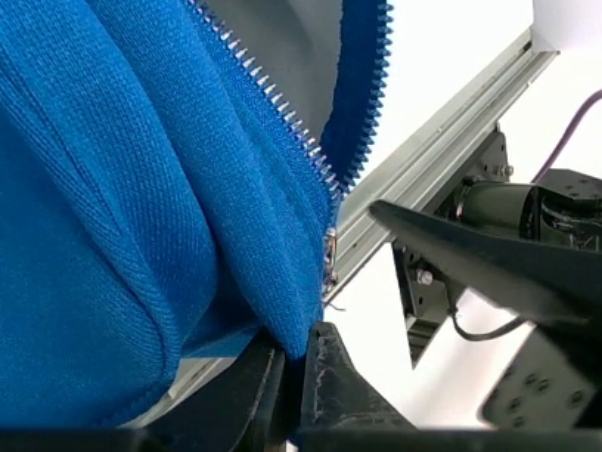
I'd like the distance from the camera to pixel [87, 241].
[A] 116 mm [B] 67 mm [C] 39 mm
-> A
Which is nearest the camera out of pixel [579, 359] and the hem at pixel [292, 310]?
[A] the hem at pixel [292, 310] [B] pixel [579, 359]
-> A
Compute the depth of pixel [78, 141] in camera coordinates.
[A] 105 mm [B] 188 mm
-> A
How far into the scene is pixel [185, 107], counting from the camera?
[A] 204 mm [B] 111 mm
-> B
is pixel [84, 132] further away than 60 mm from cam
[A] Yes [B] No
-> A
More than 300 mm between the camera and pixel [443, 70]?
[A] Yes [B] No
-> A
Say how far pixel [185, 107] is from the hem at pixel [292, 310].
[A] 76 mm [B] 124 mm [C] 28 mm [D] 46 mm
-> D
